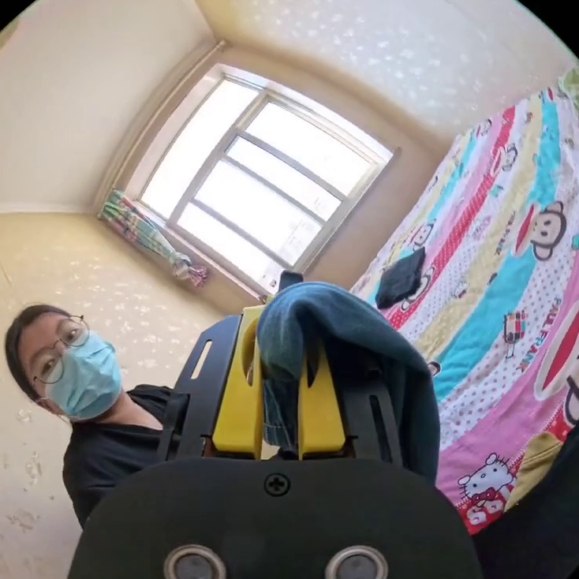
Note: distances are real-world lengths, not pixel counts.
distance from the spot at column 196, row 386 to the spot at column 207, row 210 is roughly 2.17m
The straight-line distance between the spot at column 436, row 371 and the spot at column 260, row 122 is 2.36m.
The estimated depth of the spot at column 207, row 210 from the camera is 1.95m.
